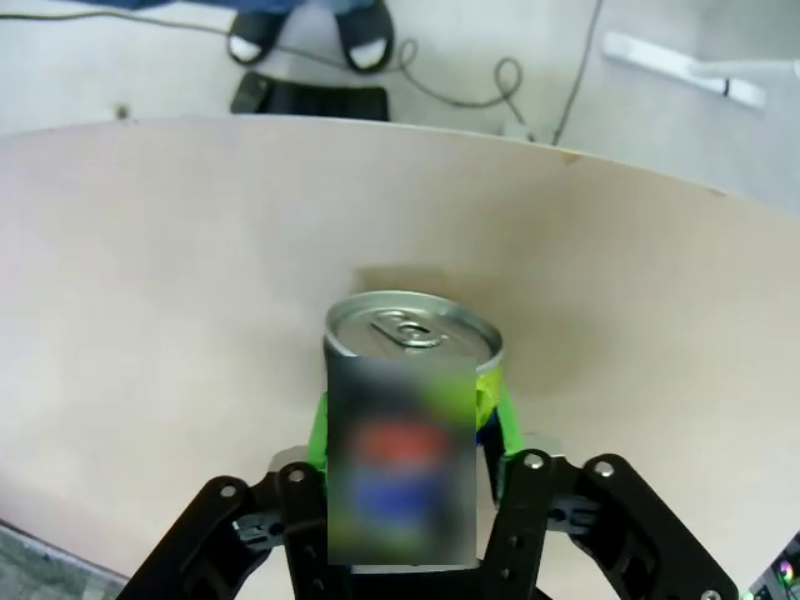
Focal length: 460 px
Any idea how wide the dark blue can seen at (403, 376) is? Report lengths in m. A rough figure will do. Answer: roughly 0.03 m
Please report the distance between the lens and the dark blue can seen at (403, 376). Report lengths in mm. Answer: roughly 107 mm
